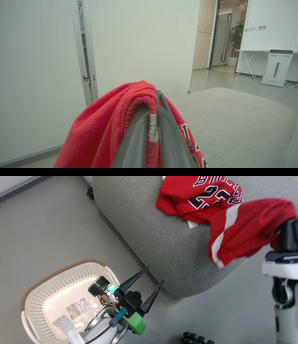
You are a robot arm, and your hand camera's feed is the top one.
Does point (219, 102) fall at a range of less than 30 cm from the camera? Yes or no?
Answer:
No
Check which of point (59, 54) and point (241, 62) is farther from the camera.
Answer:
Point (241, 62)
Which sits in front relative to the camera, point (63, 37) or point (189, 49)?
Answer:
Point (63, 37)
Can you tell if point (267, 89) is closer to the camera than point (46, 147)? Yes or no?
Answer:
No
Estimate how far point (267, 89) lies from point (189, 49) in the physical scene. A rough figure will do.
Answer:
Approx. 207 cm
